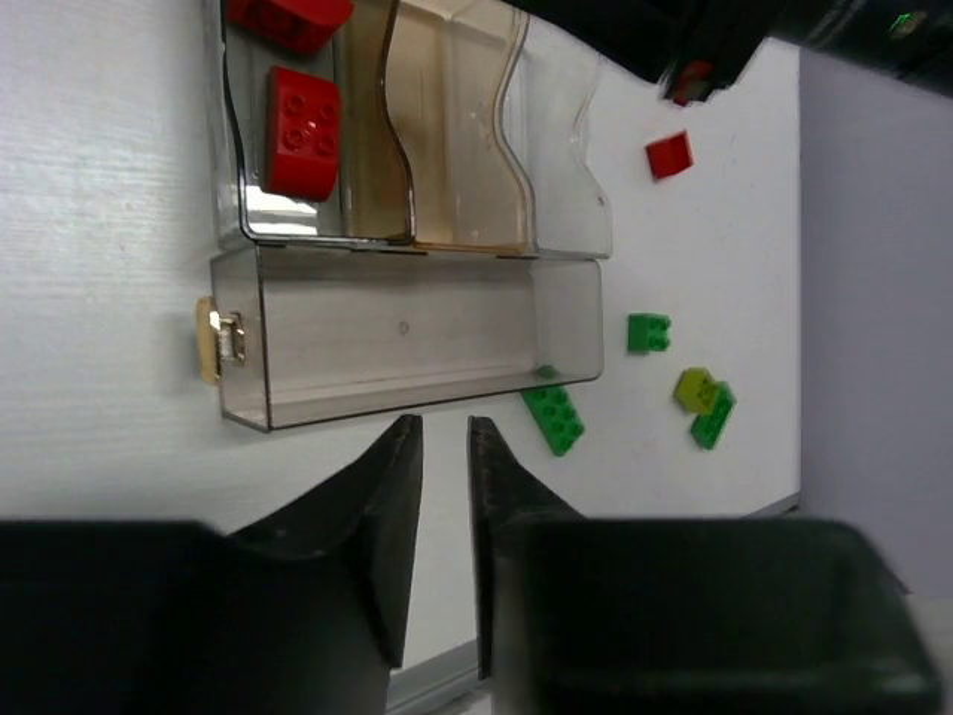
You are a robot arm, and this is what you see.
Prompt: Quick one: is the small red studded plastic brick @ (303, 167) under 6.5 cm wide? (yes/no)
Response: yes

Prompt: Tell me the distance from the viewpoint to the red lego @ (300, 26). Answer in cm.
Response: 27.9

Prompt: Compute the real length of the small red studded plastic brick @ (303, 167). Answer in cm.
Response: 6.0

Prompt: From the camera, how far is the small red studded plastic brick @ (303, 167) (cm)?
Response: 28.7

